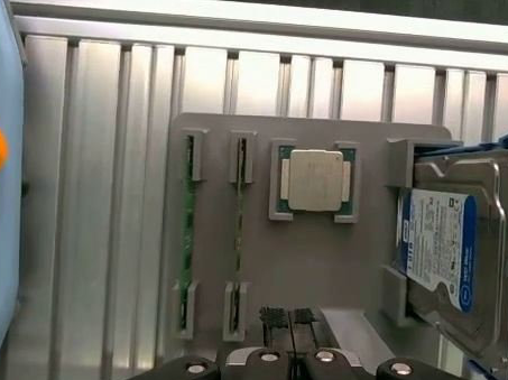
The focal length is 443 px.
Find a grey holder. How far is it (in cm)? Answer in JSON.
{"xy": [350, 267], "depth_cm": 33.1}
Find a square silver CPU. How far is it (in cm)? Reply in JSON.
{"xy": [316, 181], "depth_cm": 31.4}
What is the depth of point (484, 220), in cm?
20.5
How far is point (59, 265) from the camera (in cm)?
33.1
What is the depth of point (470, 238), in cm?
21.7
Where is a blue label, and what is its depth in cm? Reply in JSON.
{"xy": [454, 251], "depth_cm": 23.2}
